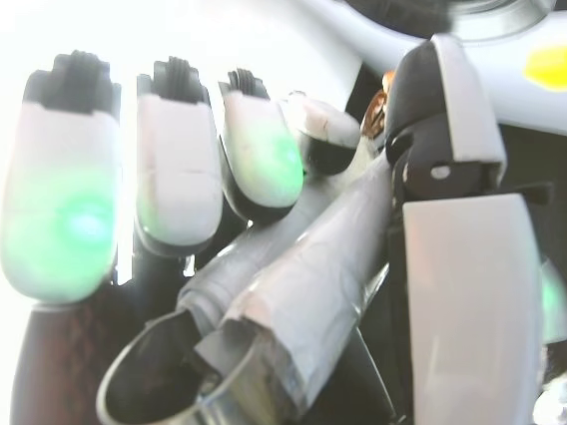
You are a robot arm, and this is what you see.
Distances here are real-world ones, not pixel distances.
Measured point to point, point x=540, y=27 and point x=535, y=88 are 13.0 cm apart.
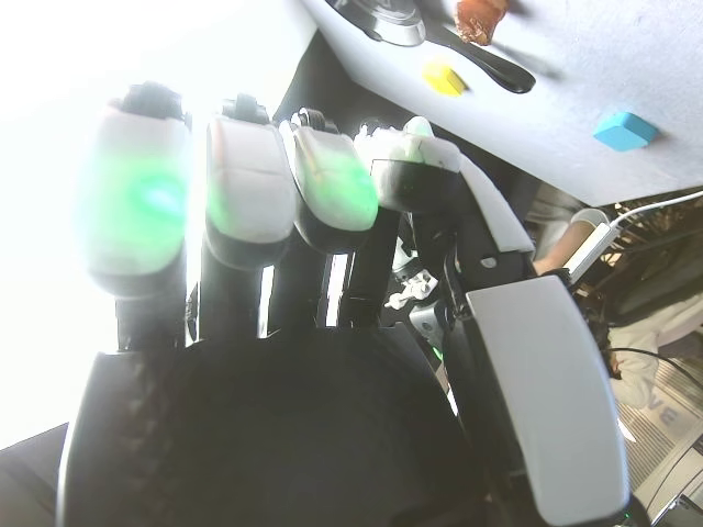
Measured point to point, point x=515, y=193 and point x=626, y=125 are 71.9 cm apart.
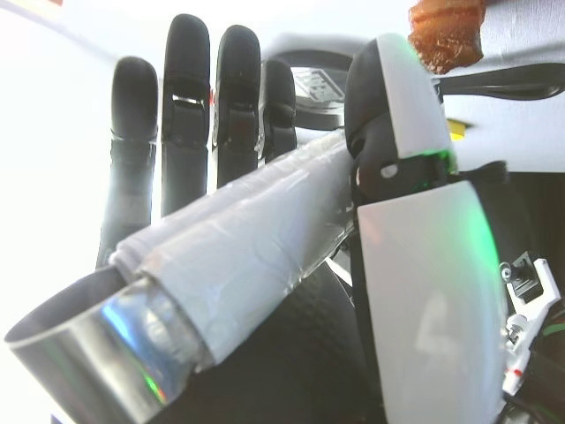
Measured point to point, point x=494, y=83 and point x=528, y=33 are 3.4 cm apart.
